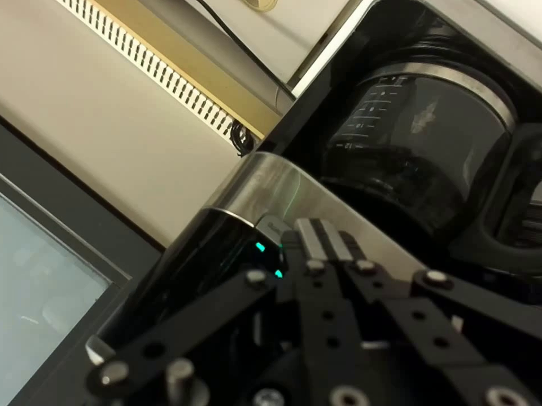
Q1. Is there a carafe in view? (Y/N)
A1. Y

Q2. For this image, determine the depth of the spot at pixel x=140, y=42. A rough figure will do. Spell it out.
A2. Twenty-four inches

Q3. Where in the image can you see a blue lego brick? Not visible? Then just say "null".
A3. null

